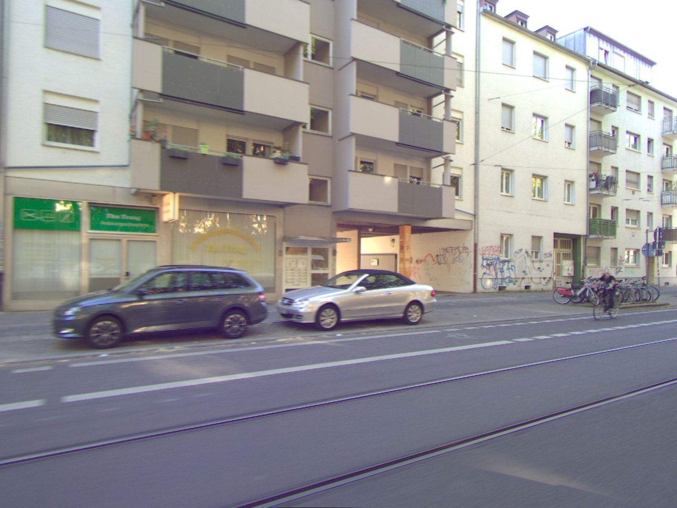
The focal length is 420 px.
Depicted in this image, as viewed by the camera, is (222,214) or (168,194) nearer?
(168,194)

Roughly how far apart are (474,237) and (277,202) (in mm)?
11300

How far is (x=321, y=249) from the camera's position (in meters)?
17.7

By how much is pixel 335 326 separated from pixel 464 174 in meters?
14.4

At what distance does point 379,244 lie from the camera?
27947mm

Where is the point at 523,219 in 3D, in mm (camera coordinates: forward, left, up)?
(24395, -10532, 1901)

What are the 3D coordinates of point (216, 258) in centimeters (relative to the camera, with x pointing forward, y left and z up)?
(1471, 439, -17)

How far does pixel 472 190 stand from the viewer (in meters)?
22.1

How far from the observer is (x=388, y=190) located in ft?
56.1

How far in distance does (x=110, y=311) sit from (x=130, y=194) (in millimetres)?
6801

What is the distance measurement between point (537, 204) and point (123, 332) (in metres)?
23.9

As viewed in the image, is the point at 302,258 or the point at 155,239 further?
the point at 302,258

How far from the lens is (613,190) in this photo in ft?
99.8

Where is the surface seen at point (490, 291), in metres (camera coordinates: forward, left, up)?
(21.79, -7.77, -1.83)

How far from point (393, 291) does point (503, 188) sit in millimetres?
15754

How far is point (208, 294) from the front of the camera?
844cm

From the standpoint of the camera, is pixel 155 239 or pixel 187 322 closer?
pixel 187 322

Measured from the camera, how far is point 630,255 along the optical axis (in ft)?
106

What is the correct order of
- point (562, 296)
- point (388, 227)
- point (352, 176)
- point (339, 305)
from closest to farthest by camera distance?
point (339, 305) → point (352, 176) → point (562, 296) → point (388, 227)

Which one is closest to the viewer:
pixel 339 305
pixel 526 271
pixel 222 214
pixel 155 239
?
pixel 339 305

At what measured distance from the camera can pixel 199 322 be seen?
829 cm

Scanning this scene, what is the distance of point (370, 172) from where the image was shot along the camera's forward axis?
16.5 metres

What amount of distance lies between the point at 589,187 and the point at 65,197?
28982mm
